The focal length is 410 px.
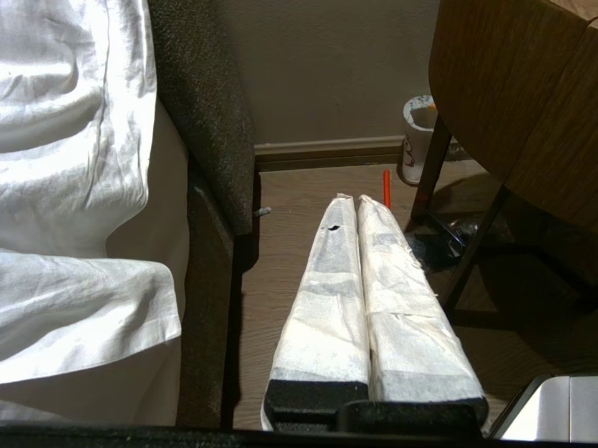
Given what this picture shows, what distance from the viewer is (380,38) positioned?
0.697 m

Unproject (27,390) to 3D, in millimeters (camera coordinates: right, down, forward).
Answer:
(-137, 84, 206)

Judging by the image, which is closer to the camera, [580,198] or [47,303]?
[47,303]

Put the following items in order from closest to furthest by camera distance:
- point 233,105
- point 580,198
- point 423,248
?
1. point 580,198
2. point 233,105
3. point 423,248

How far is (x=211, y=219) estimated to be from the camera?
23.86 inches

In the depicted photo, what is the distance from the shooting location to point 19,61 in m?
0.259

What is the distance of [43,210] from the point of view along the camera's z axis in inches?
8.77

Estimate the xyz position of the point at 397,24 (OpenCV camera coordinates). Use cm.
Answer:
(16.9, -33.9, 67.3)

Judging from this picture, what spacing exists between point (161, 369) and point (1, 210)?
204 mm

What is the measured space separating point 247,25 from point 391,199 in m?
0.470

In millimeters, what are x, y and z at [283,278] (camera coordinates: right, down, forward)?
(-31, 113, 834)

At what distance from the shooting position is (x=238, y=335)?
773 mm

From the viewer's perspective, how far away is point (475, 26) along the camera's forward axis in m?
0.298

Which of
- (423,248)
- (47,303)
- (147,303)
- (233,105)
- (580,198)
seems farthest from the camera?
(423,248)

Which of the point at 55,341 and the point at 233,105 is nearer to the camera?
the point at 55,341

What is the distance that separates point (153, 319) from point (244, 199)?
473 mm

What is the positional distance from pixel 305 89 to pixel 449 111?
0.472 metres

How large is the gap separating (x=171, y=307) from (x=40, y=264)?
0.263 feet

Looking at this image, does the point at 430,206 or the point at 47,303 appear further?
the point at 430,206

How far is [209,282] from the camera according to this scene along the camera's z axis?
567mm

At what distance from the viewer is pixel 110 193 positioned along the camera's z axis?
0.868 feet

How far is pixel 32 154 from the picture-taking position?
23.5 cm

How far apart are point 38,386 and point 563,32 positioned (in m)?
0.357
